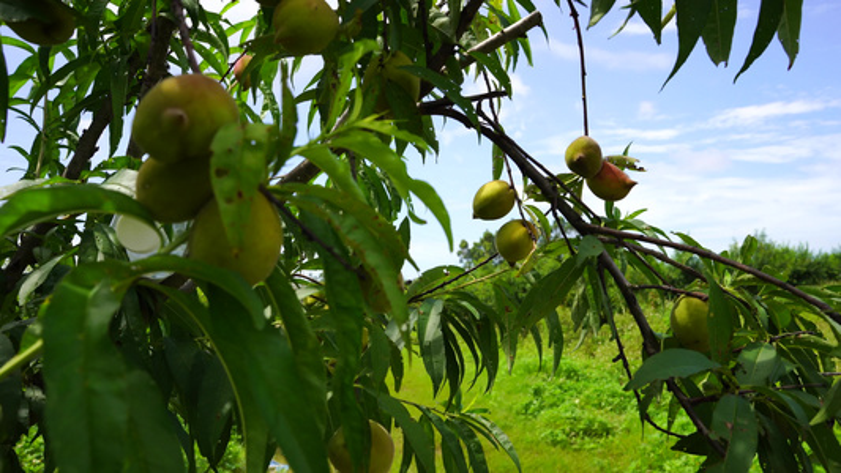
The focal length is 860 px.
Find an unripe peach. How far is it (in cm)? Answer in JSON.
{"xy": [182, 117], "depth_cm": 45.0}
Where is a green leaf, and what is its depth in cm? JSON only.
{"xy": [300, 342], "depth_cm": 47.0}
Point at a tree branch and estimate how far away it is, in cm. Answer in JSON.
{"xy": [504, 37], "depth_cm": 84.3}
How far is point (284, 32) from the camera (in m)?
0.655
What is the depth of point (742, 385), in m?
0.687
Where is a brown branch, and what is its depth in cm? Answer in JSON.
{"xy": [603, 257], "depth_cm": 77.8}
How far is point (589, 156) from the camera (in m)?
0.922
